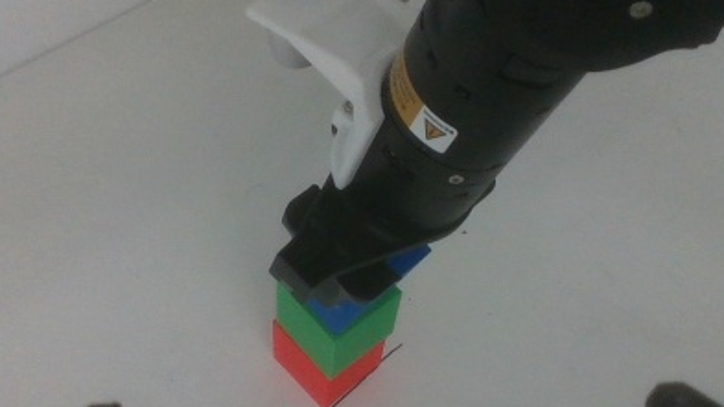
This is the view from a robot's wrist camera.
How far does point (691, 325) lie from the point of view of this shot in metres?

0.572

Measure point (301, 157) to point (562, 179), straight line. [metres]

0.203

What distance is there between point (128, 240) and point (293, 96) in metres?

0.183

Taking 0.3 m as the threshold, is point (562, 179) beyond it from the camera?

yes

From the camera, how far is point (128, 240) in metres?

0.596

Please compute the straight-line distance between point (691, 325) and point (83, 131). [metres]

0.472

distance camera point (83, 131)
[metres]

0.655

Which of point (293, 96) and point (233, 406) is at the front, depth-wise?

point (233, 406)

